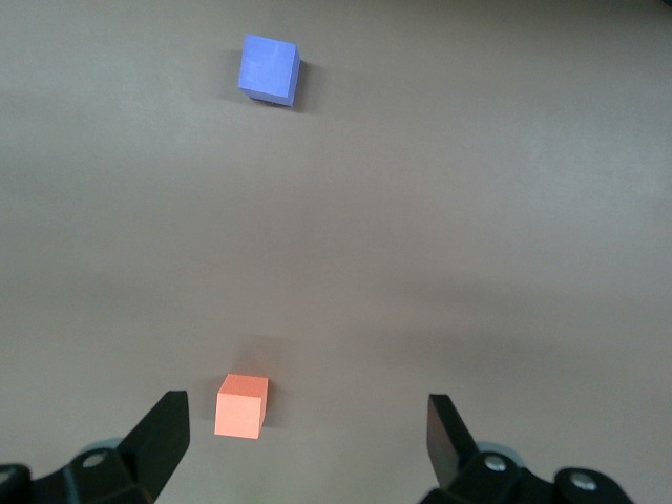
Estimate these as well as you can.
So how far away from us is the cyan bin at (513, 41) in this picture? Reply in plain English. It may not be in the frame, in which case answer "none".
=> none
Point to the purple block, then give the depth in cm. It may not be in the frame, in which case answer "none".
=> (269, 68), 47.3 centimetres
